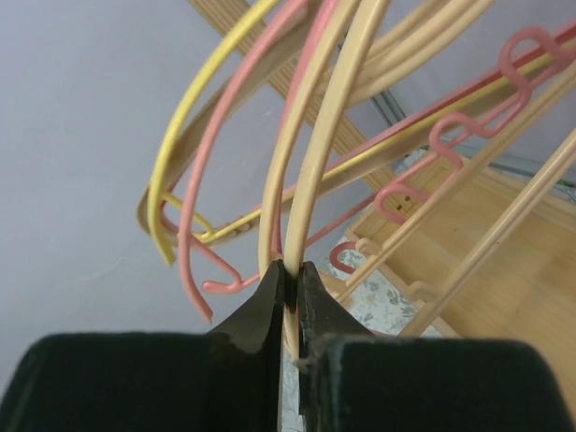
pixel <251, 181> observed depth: 67 centimetres
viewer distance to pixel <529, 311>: 46 centimetres
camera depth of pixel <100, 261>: 60 centimetres
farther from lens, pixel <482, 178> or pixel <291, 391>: pixel <482, 178>
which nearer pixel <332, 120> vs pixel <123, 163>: pixel <332, 120>
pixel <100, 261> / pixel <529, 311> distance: 64 centimetres
